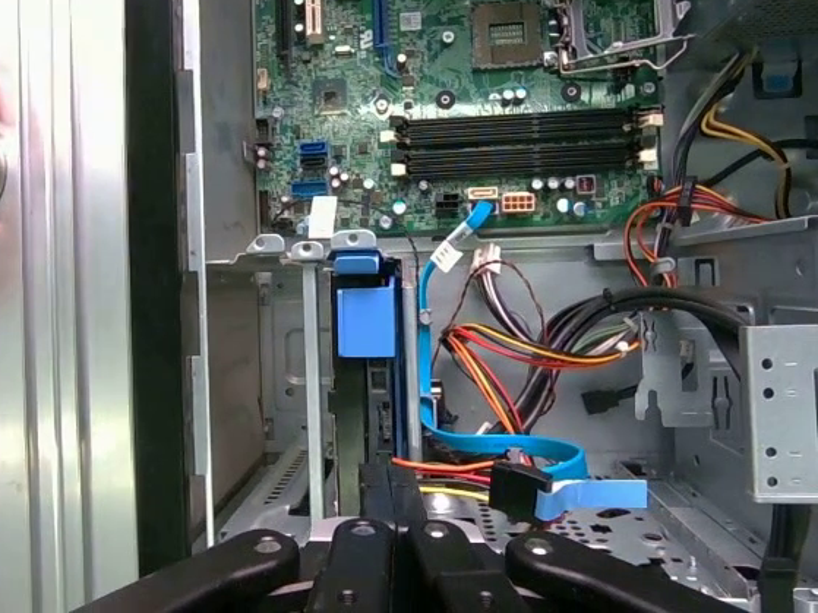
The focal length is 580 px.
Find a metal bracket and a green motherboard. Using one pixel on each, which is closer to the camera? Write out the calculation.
Metal bracket: pixel (780, 360), depth ≈ 19.7 cm
Green motherboard: pixel (416, 68), depth ≈ 36.3 cm
Compare the depths: 19.7 < 36.3
Answer: metal bracket
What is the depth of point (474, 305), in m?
0.36
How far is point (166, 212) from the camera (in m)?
0.21
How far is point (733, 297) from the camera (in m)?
0.27
